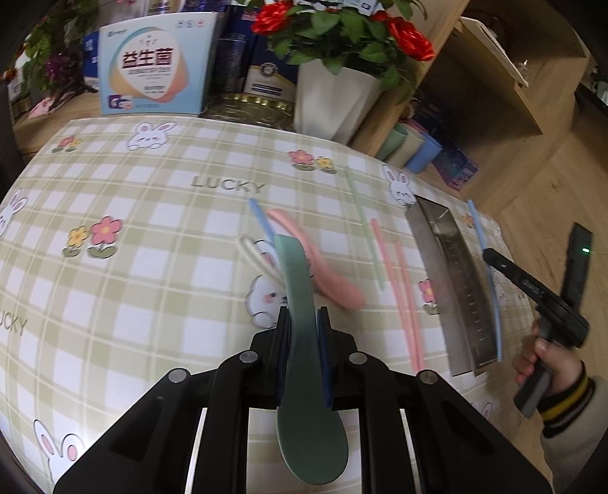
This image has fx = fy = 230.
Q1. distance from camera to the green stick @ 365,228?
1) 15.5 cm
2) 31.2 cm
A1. 2

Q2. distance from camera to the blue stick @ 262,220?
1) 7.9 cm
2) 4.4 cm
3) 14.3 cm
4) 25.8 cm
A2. 4

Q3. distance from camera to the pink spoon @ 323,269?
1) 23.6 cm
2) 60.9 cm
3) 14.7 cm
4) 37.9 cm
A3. 1

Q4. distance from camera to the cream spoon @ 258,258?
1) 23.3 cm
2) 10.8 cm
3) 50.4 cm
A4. 1

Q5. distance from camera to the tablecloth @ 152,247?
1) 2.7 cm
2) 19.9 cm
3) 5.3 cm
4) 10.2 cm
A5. 2

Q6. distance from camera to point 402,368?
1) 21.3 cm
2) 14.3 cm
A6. 1

